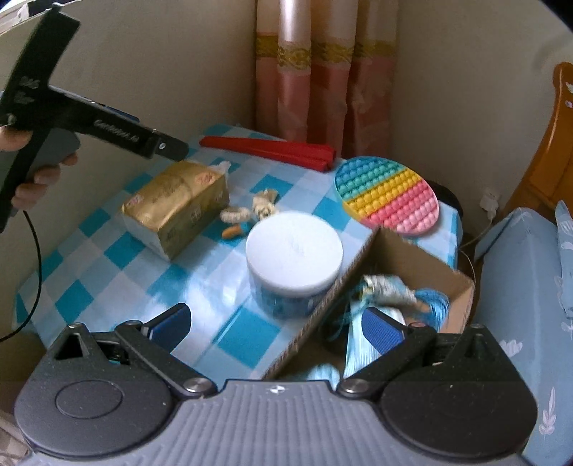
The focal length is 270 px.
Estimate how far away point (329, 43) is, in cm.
45.1
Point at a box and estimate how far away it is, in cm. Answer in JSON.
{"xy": [170, 211], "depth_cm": 29.8}
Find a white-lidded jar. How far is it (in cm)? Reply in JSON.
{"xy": [293, 250], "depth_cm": 25.4}
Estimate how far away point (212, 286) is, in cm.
30.3
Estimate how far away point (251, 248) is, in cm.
25.6
